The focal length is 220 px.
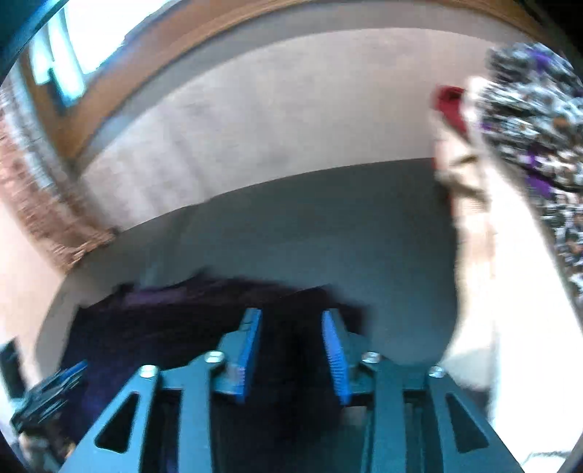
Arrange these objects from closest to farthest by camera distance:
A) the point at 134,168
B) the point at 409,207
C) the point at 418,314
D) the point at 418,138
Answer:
1. the point at 418,314
2. the point at 409,207
3. the point at 418,138
4. the point at 134,168

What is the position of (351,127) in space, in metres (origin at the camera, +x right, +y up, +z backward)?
(0.093, 0.186, -0.292)

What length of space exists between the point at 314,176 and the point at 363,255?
12.6 centimetres

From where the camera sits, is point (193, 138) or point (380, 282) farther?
point (193, 138)

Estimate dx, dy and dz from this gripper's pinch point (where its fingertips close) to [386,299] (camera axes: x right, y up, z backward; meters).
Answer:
(0.060, 0.005, -0.001)

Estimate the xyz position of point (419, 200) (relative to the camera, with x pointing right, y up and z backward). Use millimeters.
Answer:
(122, 47, -181)

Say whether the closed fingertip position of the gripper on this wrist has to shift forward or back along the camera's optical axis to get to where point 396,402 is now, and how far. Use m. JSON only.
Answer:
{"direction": "back", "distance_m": 0.078}

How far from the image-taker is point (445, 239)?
0.146 meters

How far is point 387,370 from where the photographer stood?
6.9cm

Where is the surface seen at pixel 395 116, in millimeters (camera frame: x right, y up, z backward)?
(154, 195, -257)

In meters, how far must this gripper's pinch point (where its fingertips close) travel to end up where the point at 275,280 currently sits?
0.038

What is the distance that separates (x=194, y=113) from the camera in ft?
1.033

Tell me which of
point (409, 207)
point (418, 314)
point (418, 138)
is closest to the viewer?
point (418, 314)

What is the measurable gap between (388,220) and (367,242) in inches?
1.26

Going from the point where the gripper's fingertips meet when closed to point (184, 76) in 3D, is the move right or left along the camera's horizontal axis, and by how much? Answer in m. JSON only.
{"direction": "left", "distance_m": 0.177}

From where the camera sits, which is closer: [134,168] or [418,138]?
[418,138]

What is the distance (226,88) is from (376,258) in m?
0.336

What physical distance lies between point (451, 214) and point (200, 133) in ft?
1.325

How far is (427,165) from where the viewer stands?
0.216 m

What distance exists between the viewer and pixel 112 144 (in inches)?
14.36

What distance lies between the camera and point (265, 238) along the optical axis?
0.636ft

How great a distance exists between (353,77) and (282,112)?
125 millimetres

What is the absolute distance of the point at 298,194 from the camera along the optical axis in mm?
226

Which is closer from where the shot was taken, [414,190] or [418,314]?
[418,314]

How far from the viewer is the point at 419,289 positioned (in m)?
0.128

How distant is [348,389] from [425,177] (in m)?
0.226

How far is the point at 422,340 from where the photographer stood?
0.106 m
